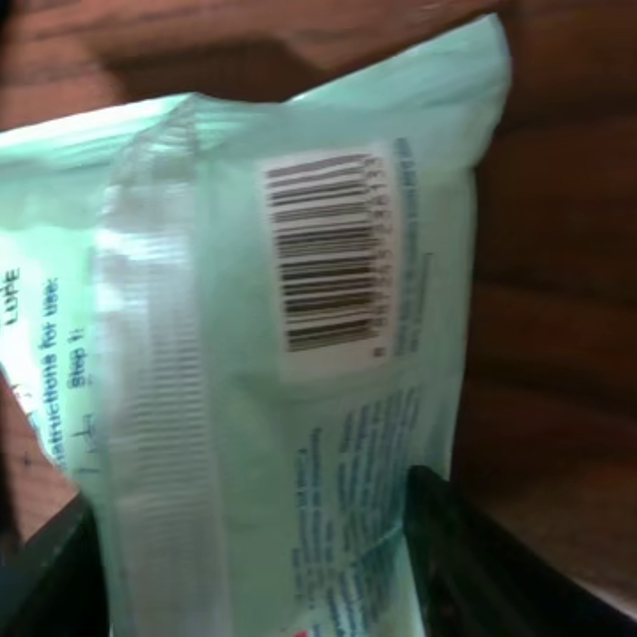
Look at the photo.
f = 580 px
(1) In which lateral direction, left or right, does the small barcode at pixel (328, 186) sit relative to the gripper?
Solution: right
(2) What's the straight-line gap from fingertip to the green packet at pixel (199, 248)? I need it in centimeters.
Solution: approx. 5.1 cm
